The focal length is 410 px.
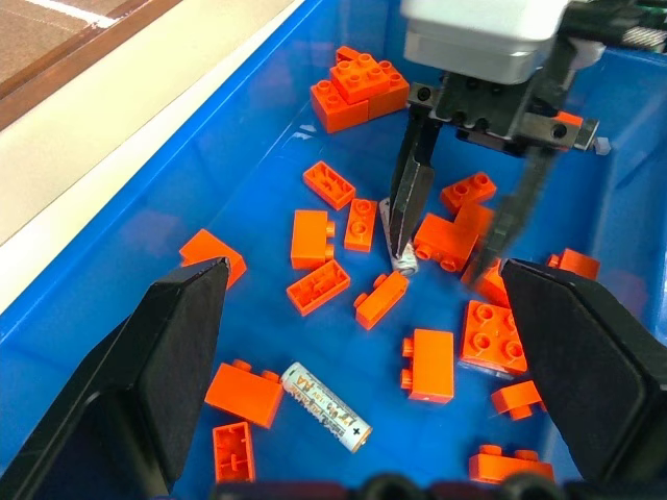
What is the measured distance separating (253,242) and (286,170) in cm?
5.5

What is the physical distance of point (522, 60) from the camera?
11.0 cm

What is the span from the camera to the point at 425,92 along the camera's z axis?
17.8cm

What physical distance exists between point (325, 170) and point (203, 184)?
0.070 m

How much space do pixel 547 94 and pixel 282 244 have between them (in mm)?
144

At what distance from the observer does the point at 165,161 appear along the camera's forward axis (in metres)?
0.191

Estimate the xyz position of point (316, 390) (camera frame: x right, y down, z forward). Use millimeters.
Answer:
(-7, 59, 178)

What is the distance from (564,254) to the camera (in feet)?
0.686

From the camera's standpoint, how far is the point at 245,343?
0.658 feet

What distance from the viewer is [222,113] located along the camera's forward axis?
8.37 inches

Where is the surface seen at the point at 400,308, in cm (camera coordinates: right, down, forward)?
(3.5, 2.8, 20.8)

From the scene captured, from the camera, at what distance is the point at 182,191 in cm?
20.6

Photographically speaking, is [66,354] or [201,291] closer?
[201,291]

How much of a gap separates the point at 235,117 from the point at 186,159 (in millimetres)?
40

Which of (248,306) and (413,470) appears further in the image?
(248,306)

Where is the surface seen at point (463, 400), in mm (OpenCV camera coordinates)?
(59, 67, 185)

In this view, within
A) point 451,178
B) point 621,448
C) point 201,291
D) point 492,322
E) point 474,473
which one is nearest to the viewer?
point 621,448

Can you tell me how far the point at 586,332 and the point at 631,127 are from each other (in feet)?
0.800

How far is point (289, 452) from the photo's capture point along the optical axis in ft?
0.577

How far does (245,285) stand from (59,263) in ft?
0.275

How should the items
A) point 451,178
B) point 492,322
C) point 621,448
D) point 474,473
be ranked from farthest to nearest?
point 451,178, point 492,322, point 474,473, point 621,448

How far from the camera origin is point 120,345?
6.5cm

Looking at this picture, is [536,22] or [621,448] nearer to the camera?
[621,448]
